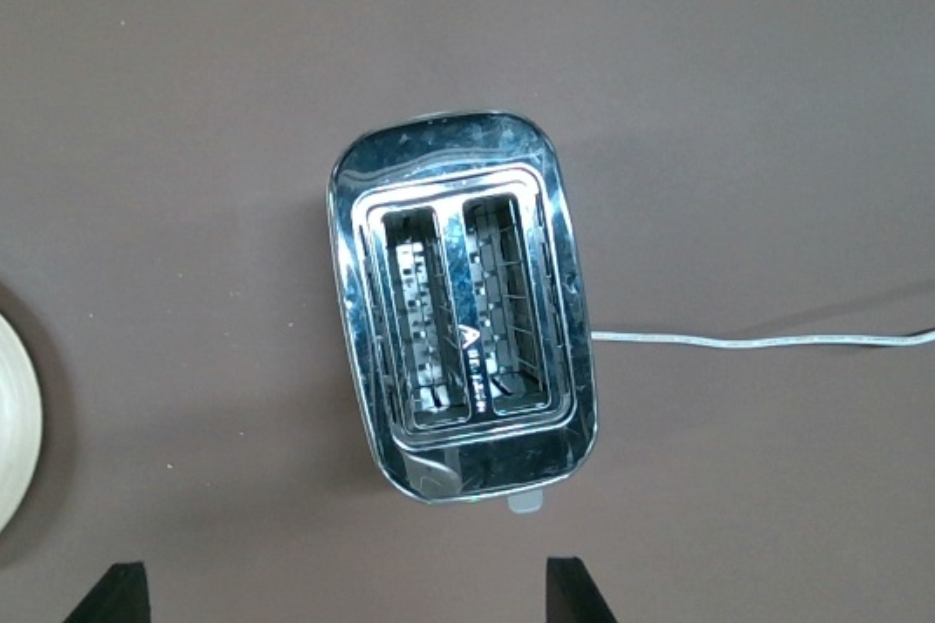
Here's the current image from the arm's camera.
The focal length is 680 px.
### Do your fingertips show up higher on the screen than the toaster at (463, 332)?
no

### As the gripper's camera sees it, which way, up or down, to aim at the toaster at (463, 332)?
up

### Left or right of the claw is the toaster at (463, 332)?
right

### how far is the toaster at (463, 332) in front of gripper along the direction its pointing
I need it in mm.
268 millimetres

